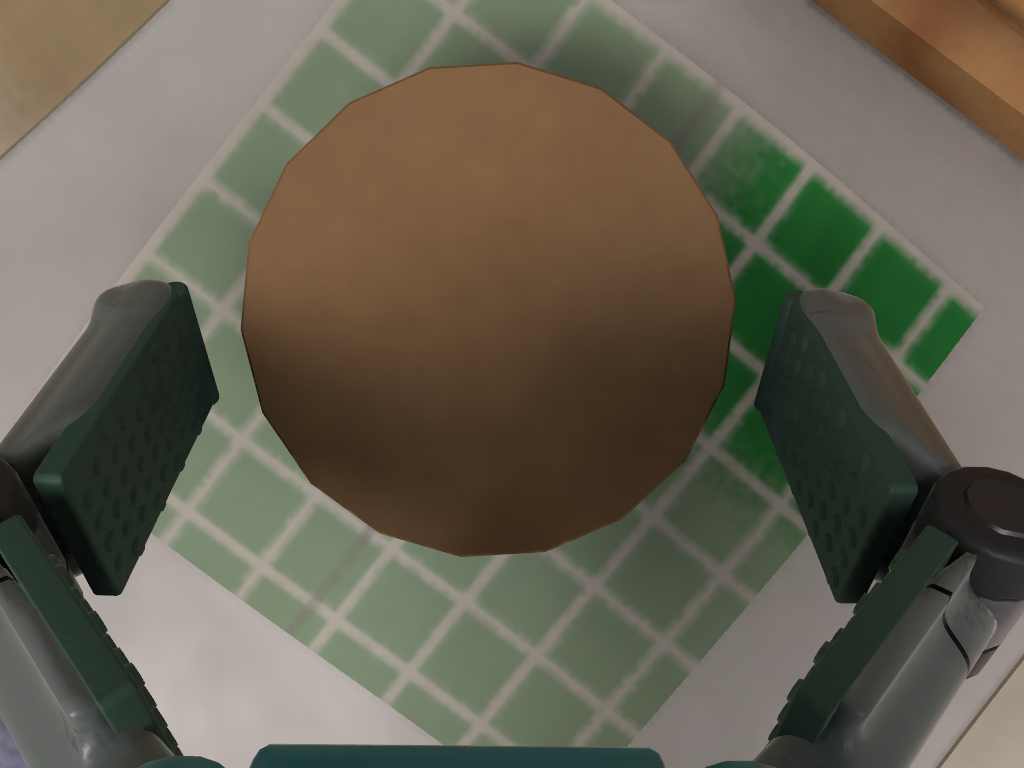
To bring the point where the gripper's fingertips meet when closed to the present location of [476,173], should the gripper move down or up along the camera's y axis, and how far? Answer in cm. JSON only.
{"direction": "up", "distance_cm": 2.7}

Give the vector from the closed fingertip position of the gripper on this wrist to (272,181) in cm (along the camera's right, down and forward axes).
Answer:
(-4.6, -3.6, 3.1)

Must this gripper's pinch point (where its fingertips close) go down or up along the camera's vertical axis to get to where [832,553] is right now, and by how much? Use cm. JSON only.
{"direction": "down", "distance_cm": 3.1}

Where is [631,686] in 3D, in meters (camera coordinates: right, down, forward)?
(0.026, 0.067, 0.175)

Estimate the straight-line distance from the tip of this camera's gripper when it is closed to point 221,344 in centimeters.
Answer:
6.7

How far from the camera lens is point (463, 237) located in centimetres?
12.9

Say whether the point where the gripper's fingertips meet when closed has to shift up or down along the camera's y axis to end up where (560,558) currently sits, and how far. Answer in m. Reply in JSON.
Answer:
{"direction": "down", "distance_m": 0.045}

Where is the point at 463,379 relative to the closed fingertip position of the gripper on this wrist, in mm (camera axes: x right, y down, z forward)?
(-4, 6, -6)

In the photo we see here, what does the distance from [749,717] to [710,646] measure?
0.063 ft

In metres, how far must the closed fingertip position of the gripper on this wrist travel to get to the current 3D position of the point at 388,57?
0.071

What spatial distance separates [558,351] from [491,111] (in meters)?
0.040

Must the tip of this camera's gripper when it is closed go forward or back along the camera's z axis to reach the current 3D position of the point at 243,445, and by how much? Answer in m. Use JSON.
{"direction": "forward", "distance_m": 0.035}

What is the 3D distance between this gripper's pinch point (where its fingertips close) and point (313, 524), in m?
0.065

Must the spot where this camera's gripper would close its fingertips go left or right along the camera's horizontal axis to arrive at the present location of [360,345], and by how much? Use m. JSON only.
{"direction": "left", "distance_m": 0.021}

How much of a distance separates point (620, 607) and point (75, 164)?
0.151 meters

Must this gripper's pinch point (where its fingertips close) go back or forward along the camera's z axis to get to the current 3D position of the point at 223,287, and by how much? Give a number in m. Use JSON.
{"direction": "forward", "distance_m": 0.032}

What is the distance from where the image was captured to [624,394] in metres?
0.131

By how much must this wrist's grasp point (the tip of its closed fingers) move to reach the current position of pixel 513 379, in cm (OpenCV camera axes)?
(0.4, 0.6, -0.5)

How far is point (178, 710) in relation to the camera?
176 mm

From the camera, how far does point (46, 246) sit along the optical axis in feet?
0.553
